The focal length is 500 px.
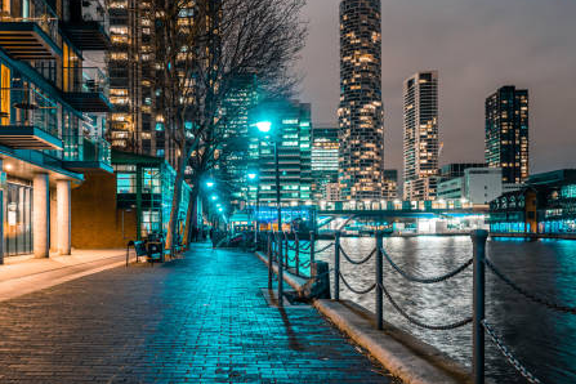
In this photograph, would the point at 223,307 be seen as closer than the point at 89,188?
Yes

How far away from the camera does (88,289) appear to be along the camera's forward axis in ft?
36.1

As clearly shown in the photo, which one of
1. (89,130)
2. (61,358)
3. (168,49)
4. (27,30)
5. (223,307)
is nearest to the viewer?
(61,358)

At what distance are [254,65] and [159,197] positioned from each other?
1500cm

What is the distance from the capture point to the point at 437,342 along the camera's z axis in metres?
8.66

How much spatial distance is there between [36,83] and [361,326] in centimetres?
2075

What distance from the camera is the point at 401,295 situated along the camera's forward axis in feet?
49.6

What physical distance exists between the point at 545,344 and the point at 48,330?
8157 millimetres

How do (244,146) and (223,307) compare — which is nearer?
(223,307)

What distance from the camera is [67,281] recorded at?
12610mm

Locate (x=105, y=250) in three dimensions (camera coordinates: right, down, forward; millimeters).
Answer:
(-11765, 3758, 31105)

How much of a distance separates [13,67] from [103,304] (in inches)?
591

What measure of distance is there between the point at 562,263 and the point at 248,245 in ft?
67.9

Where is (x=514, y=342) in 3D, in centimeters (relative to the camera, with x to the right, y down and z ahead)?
(397, 264, 908)

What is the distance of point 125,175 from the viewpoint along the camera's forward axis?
35.0 metres

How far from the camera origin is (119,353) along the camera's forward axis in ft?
17.9

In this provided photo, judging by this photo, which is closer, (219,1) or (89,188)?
(219,1)

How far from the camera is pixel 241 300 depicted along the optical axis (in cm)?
951

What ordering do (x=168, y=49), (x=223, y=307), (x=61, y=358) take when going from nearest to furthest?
(x=61, y=358)
(x=223, y=307)
(x=168, y=49)

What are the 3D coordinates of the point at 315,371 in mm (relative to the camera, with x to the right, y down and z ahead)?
(259, 1775, 4936)

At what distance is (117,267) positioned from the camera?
1704cm

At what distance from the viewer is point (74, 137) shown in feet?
84.1

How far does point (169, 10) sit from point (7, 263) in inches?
511
